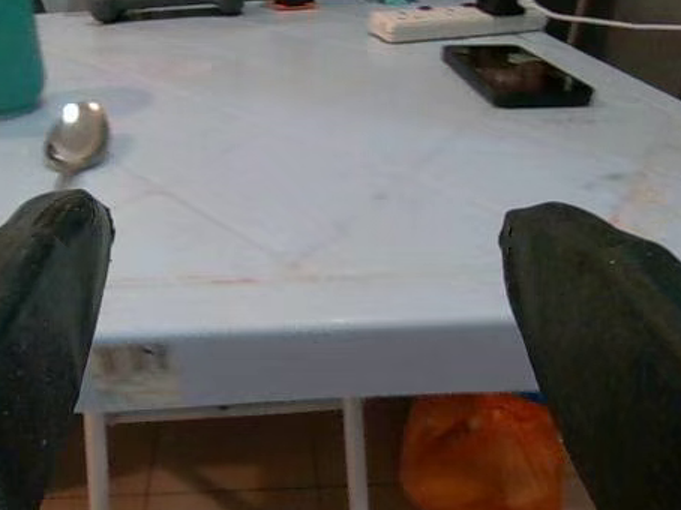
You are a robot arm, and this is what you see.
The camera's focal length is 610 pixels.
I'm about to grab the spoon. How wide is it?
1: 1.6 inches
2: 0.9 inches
1

